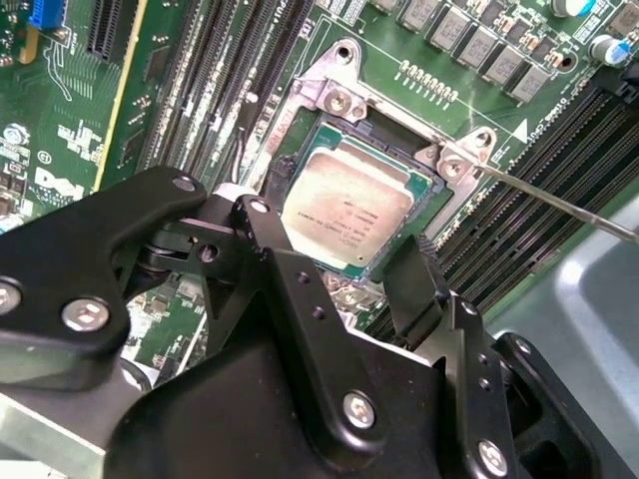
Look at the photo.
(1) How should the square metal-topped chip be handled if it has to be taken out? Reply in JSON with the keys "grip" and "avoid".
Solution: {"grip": "hold it by its edges and lift it straight up", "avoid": "touching the contacts underneath or bending the socket pins"}
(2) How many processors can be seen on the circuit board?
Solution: Just one
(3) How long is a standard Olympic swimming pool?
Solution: 50 metres
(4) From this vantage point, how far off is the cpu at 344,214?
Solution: 14.8 cm
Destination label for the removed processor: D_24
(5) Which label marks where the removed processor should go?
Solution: The removed processor should go to D_24.
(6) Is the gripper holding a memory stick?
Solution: No, it isn't
